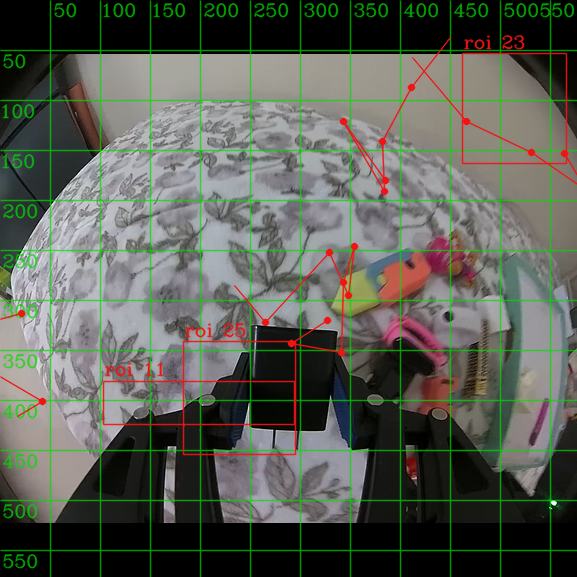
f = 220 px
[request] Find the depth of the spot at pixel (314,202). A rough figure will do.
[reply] 10 inches.
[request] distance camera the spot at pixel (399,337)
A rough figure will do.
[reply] 6 inches.
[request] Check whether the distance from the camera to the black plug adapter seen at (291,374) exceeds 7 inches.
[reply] No.
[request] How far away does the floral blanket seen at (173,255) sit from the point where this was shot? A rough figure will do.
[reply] 8 inches.
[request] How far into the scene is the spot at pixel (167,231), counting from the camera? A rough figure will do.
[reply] 9 inches.
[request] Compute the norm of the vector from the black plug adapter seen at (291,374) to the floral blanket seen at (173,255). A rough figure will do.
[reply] 7 inches.
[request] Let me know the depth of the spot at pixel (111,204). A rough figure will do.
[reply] 10 inches.
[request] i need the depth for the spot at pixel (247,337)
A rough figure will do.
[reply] 7 inches.
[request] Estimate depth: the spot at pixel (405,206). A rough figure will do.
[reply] 10 inches.
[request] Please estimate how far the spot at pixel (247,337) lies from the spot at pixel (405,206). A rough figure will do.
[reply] 10 inches.
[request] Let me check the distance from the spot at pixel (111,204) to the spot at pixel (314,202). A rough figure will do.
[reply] 12 inches.
